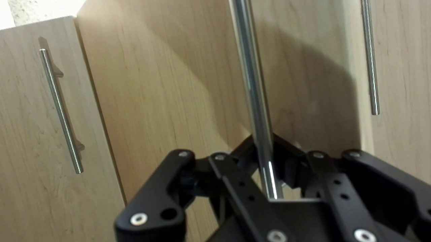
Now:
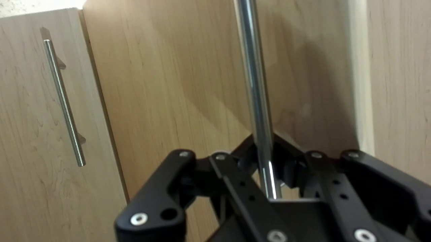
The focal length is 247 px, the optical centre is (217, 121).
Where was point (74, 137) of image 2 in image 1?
[71, 144]
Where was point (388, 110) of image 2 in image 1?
[408, 110]
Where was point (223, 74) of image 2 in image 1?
[220, 76]
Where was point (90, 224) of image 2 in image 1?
[92, 230]
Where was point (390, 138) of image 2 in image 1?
[411, 142]
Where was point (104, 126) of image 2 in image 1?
[102, 132]
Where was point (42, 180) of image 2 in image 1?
[45, 186]
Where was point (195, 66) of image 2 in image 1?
[191, 69]
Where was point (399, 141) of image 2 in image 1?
[422, 145]
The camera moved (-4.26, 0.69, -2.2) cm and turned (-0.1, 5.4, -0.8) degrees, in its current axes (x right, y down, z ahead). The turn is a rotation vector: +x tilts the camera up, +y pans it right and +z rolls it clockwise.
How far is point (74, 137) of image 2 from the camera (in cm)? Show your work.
Match in image 1: (71, 144)
Lens distortion: small
Without the rotation = (71, 144) rotated by (0.1, -5.4, 0.8) degrees = (37, 143)
Shift in x = 37 - 74 = -37 px
Pixels from centre = 37 - 217 = -180 px
Depth = (focal length × move right - pixels from centre × move ahead) / shift = (247 × (-4.26) - (-180) × (-2.2)) / (-37) = (-1052.22 - 396) / (-37) = -1448.22 / (-37) = 39.1 cm
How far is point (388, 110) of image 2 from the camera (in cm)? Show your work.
Match in image 1: (408, 110)
Lens distortion: small
Without the rotation = (408, 110) rotated by (0.1, -5.4, 0.8) degrees = (373, 113)
Shift in x = 373 - 388 = -15 px
Pixels from centre = 373 - 217 = 156 px
Depth = (focal length × move right - pixels from centre × move ahead) / shift = (247 × (-4.26) - 156 × (-2.2)) / (-15) = (-1052.22 - (-343.2)) / (-15) = -709.02 / (-15) = 47.3 cm
